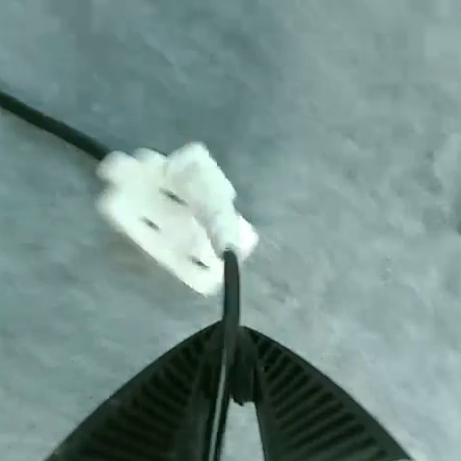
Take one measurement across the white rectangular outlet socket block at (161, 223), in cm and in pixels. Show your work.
Real size ≈ 2.3 cm
Endpoints: (131, 240), (190, 208)
Size in the image = √((190 - 131)² + (240 - 208)²) = 67 px
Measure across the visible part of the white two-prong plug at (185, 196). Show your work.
Real size ≈ 3.8 cm
Endpoints: (140, 248), (214, 163)
Size in the image = √((214 - 140)² + (248 - 163)²) = 113 px
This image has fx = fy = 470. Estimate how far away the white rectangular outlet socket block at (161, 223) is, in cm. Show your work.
Distance = focal length · real size / size in the image = 470 · 2.3 / 67 = 16.1 cm
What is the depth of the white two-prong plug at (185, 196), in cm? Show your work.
Distance = focal length · real size / size in the image = 470 · 3.8 / 113 = 15.8 cm
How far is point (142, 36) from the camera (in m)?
0.17
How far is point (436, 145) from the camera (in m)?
0.18
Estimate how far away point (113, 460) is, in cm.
8.1
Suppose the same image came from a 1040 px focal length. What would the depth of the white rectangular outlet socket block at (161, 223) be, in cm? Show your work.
Distance = focal length · real size / size in the image = 1040 · 2.3 / 67 = 35.7 cm
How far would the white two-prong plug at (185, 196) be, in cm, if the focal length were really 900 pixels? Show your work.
Distance = focal length · real size / size in the image = 900 · 3.8 / 113 = 30.3 cm
